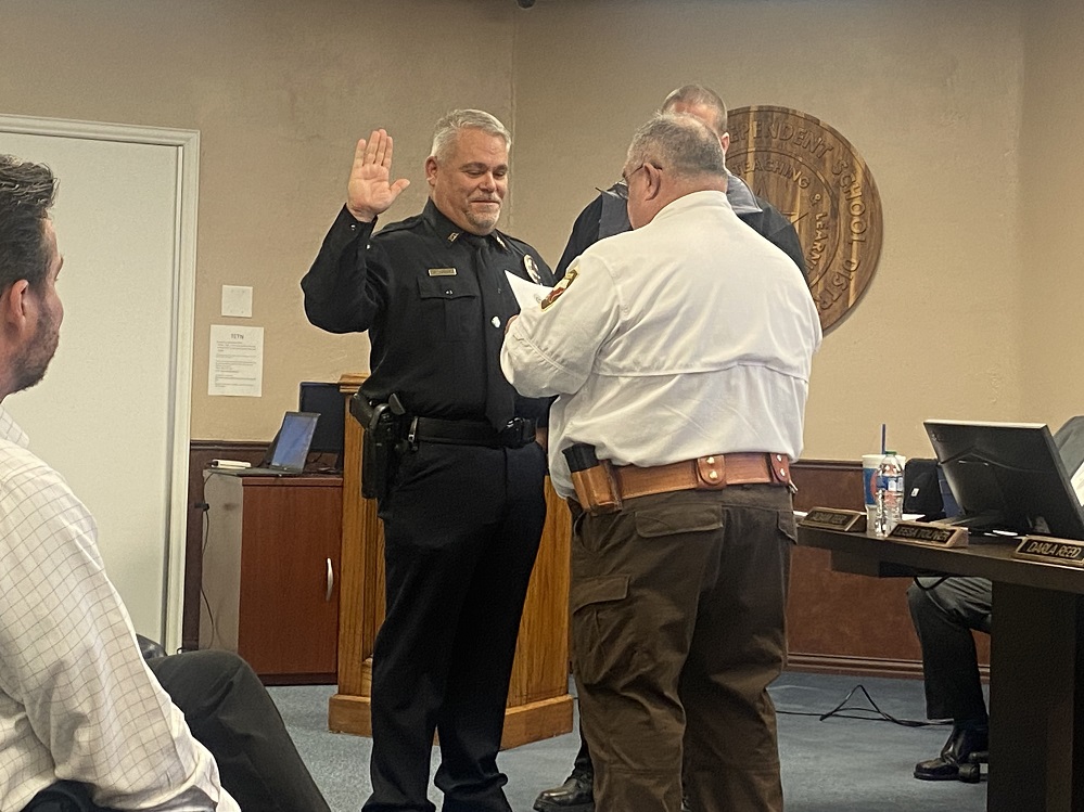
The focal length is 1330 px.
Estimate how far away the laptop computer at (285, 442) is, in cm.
494.9
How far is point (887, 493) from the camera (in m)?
2.906
